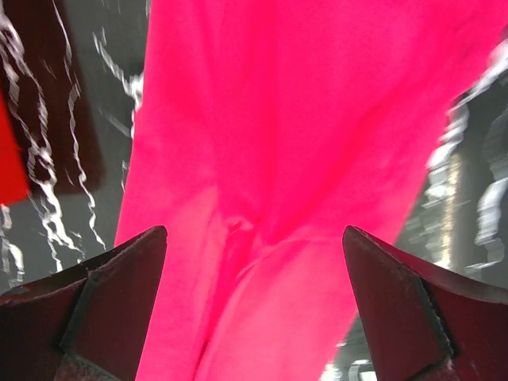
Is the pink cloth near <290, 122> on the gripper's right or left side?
right
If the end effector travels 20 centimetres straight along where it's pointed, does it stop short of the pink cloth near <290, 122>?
No
